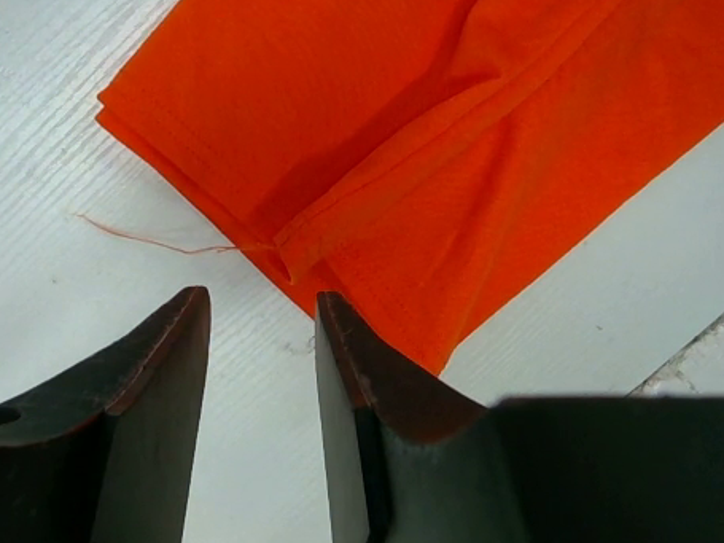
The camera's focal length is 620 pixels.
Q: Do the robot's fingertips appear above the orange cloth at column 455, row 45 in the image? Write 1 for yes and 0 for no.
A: 0
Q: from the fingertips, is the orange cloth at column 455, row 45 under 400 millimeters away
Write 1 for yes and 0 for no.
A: 1
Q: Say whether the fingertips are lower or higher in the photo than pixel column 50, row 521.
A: higher
